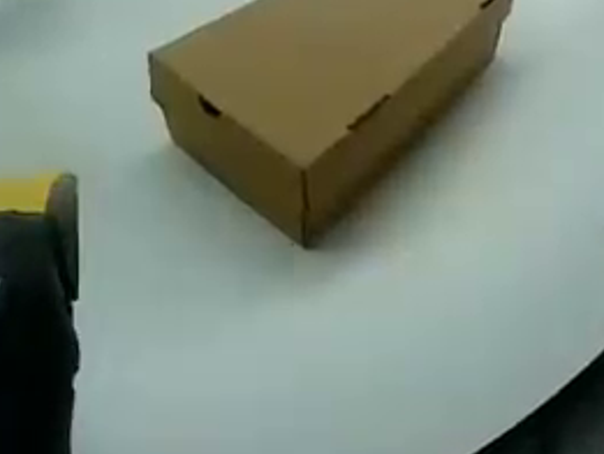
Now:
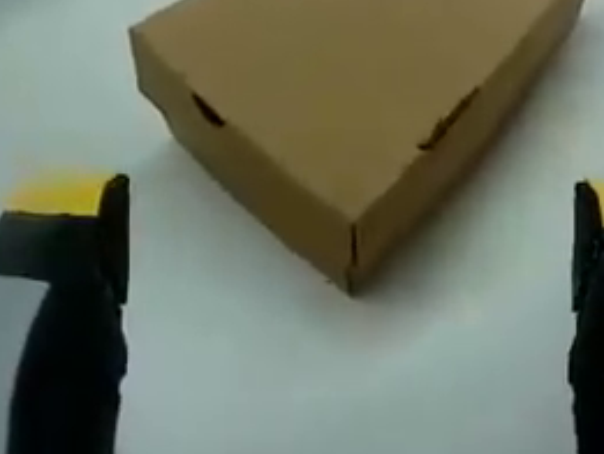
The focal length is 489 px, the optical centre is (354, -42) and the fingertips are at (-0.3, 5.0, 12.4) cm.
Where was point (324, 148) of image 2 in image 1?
[285, 126]
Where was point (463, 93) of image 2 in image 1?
[378, 98]
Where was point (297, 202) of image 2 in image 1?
[263, 163]
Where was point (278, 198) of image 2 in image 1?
[252, 166]
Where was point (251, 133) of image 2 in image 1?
[238, 118]
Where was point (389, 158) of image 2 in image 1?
[327, 134]
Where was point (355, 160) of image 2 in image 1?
[304, 134]
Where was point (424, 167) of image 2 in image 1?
[352, 146]
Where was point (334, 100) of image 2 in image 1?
[293, 100]
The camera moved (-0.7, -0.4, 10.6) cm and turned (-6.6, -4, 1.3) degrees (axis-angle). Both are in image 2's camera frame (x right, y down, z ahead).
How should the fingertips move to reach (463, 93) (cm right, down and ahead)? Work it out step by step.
In image 1: (378, 98)
Lens distortion: small
Corrected for the turn = (378, 98) rotated by (6.6, 4, -1.3) degrees = (414, 38)
Disparity in y = 38 - 93 = -55 px
Pixels from centre = 38 - (-42) = 80 px
Depth = (focal length · move down - pixels from centre · move ahead) / disparity = (489 · (-0.4) - 80 · 10.6) / (-55) = (-195.6 - 848) / (-55) = -1043.6 / (-55) = 19.0 cm
Right of the camera ≈ 4.4 cm
Down from the camera ≈ 5.5 cm
Offset = (right, down, depth) - fingertips = (4.4, 5.5, 19.0) - (-0.3, 5.0, 12.4) = (4.7, 0.5, 6.6) cm
Between the fingers? no
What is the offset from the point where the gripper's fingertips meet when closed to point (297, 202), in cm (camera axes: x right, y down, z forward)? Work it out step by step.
In image 1: (263, 163)
Lens distortion: noticeable, but triangulation still works here
Corrected for the turn = (263, 163) rotated by (6.6, 4, -1.3) degrees = (305, 99)
Disparity in y = 99 - 202 = -103 px
Pixels from centre = 99 - (-42) = 141 px
Depth = (focal length · move down - pixels from centre · move ahead) / disparity = (489 · (-0.4) - 141 · 10.6) / (-103) = (-195.6 - 1494.6) / (-103) = -1690.2 / (-103) = 16.4 cm
Right of the camera ≈ -2.1 cm
Down from the camera ≈ 9.0 cm
Offset = (right, down, depth) - fingertips = (-2.1, 9.0, 16.4) - (-0.3, 5.0, 12.4) = (-1.8, 4.0, 4.0) cm
Between the fingers? no
